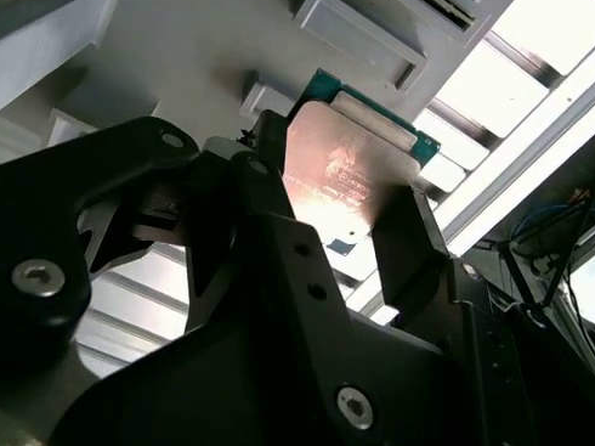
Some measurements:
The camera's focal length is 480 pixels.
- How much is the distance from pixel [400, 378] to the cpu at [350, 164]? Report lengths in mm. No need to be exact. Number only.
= 77
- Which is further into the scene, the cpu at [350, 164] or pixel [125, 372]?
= cpu at [350, 164]
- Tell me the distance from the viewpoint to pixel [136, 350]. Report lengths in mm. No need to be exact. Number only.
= 351
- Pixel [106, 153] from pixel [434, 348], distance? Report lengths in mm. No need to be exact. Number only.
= 73
